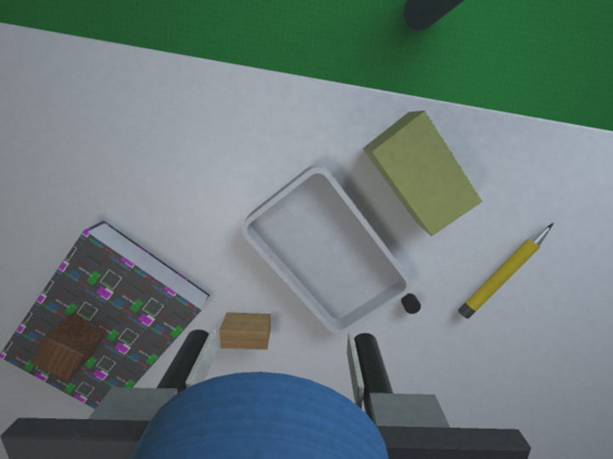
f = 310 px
Query: need to line up on the spot at pixel column 36, row 167, how much each way
Result: Left by 265 millimeters; up by 47 millimeters
Query: How should the TCP move, along its own three axes, to reach the block near column 422, row 172?
Result: Right by 110 millimeters; up by 49 millimeters; forward by 164 millimeters
Query: need to line the fingers up with the book, which way, left or right?
Result: Left
Query: Ignoring left-right and up-down, how far ahead of the fingers along the approach axis is the tray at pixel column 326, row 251?
Result: 207 millimeters
Query: The gripper must shift which way to line up with the marker, left or right?
Result: Right
Query: How far apart sideways are the gripper tips and the block near column 68, row 346, and in what direction?
Result: Left by 223 millimeters
Query: Check the distance from my fingertips to the cap.
Result: 256 millimeters
